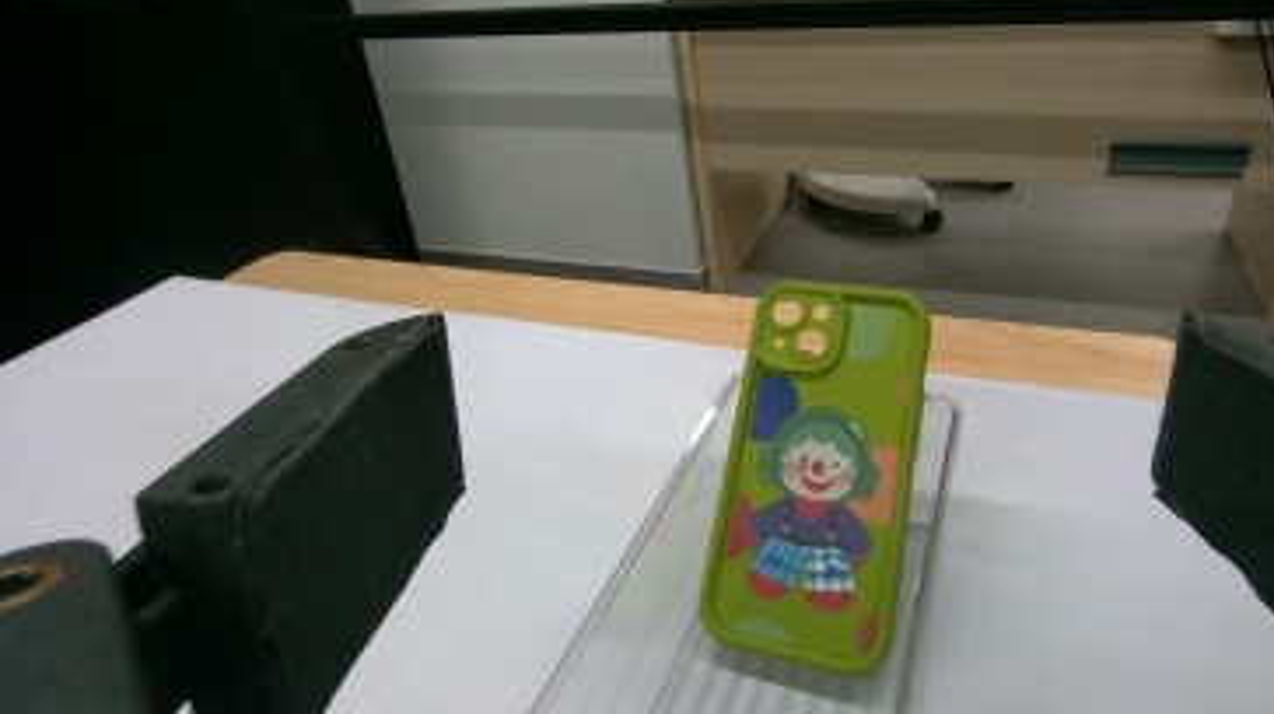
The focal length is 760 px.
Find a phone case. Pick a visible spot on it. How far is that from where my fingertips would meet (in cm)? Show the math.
Where the fingertips would meet: at (800, 338), depth ≈ 11.2 cm
Phone case: at (817, 481), depth ≈ 30.5 cm
Forward = object depth − fingertip depth = 30.5 − 11.2 = 19.3 cm
Right of the fingertips ≈ 2.2 cm
Down from the fingertips ≈ 6.9 cm
Distance = √(forward² + right² + down²) = √(19.3² + 2.2² + 6.9²) = 20.6 cm
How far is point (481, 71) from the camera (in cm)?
166.9
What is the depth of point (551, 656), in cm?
30.7
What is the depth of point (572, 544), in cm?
35.8
